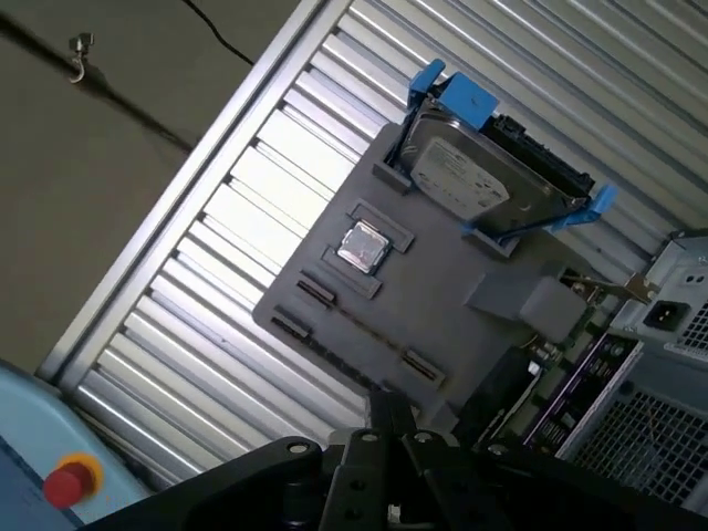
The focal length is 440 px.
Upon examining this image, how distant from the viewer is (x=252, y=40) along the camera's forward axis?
1101 millimetres

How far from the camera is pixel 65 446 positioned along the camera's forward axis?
33.1cm

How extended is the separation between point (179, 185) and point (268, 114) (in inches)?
3.81

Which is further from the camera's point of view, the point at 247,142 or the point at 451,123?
the point at 247,142

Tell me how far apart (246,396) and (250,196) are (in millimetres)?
172

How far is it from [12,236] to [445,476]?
4.602ft

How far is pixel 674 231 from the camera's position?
372 mm

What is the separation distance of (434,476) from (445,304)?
11.10 inches

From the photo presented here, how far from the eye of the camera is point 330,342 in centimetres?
36.7

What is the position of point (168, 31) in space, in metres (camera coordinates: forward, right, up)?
(1.120, -0.481, 0.618)

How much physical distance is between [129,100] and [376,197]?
3.392 ft

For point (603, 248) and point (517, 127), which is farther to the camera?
point (603, 248)

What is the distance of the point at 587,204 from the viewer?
22.1 centimetres

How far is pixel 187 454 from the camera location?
375 mm

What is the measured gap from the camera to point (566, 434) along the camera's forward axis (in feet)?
1.079

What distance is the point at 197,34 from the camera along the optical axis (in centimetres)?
111.6

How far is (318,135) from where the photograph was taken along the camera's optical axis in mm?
373

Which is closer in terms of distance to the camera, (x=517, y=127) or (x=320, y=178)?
(x=517, y=127)

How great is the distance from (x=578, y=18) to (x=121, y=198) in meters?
1.091

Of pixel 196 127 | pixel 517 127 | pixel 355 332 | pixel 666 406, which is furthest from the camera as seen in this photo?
pixel 196 127

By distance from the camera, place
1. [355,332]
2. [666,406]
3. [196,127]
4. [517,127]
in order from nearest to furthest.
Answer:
[517,127] < [666,406] < [355,332] < [196,127]

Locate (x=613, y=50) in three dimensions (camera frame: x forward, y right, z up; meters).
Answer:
(0.374, 0.224, 0.190)

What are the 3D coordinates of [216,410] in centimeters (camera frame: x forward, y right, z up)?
(37.5, -11.9, -12.1)
